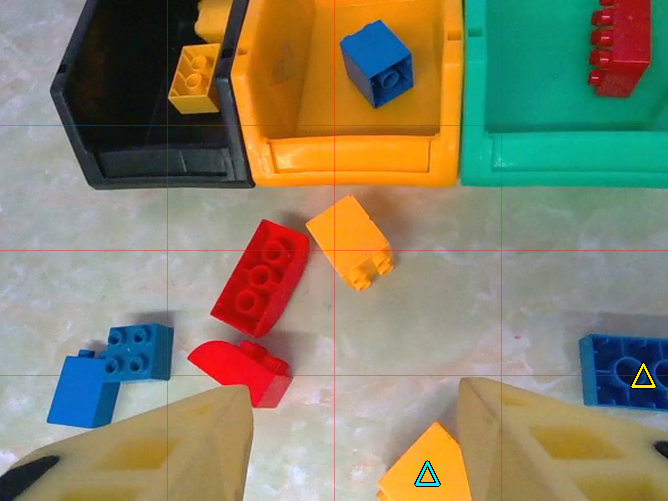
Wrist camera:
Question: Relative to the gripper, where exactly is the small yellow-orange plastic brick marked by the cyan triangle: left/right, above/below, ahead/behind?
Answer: 3.5 cm right / 10.6 cm down / 6.1 cm forward

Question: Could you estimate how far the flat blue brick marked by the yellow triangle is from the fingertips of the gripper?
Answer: 17.3 cm

